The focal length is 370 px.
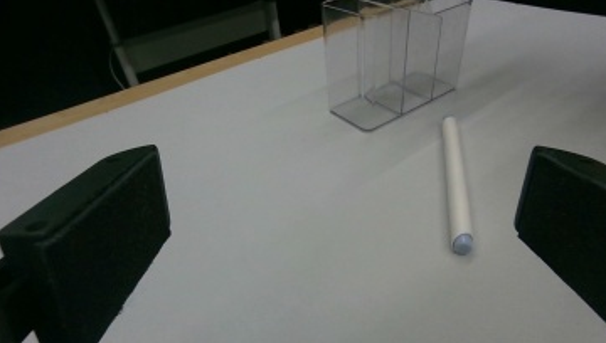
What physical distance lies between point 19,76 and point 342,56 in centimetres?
185.5

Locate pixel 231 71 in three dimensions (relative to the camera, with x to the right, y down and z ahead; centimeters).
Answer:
(-9.3, -13.1, 47.9)

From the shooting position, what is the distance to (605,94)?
0.336 metres

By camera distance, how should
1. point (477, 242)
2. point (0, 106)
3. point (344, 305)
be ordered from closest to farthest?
point (344, 305) → point (477, 242) → point (0, 106)

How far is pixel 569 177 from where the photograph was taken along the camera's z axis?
7.2 centimetres

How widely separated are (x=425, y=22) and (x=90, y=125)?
359 mm

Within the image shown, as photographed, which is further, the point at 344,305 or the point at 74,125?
the point at 74,125

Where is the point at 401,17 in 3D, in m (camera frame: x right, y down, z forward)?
(0.078, -0.122, 0.285)

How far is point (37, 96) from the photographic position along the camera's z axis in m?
1.683

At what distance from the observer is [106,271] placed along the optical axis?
0.067m

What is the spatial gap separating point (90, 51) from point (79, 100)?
24.8 centimetres

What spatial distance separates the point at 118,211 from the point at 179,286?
0.534 feet

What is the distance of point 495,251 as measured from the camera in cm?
20.9

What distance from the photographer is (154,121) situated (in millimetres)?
392

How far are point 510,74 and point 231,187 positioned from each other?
0.322 m

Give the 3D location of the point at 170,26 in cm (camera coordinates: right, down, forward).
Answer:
(-62.3, -68.8, 173.6)

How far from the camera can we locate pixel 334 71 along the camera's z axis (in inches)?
13.04

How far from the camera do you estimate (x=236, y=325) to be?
0.192 meters

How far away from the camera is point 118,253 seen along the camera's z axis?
0.230 feet

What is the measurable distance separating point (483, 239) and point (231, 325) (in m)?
0.155

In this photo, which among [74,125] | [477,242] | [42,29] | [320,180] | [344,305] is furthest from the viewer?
[42,29]

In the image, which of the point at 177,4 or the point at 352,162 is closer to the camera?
the point at 352,162

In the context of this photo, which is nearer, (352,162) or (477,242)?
(477,242)
